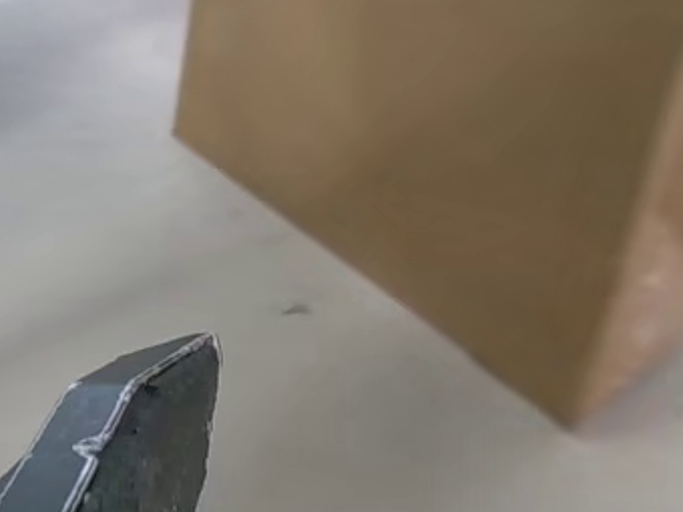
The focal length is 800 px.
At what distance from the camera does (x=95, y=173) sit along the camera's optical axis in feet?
1.012

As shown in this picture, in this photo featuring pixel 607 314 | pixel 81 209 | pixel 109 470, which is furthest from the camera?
pixel 81 209

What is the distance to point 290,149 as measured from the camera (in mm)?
283

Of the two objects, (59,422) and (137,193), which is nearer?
(59,422)

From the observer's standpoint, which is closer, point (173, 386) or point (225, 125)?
point (173, 386)

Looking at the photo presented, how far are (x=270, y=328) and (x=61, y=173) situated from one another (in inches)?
4.37

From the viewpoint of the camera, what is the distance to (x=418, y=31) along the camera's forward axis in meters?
0.229

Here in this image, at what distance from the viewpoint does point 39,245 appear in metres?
0.280

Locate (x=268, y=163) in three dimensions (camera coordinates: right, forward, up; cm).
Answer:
(-2.6, 29.3, 3.4)

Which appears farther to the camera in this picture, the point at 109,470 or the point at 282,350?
the point at 282,350

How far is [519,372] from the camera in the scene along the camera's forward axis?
24.0cm

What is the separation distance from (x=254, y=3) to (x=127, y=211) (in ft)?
0.287

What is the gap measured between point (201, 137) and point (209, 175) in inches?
0.66

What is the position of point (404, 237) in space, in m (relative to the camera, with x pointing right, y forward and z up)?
(0.021, 0.257, 0.006)

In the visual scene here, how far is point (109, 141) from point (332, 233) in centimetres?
10.6

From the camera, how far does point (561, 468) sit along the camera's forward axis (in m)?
0.222

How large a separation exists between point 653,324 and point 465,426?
0.218 ft

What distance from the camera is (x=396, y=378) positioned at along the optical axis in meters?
0.244

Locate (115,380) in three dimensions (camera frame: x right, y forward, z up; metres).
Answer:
(-0.022, 0.080, -0.012)

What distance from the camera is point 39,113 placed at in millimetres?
334

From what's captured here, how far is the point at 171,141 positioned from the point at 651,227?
19.5 cm

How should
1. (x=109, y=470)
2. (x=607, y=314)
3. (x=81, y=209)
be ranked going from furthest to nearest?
(x=81, y=209)
(x=607, y=314)
(x=109, y=470)

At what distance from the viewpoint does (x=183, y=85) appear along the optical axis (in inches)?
12.37
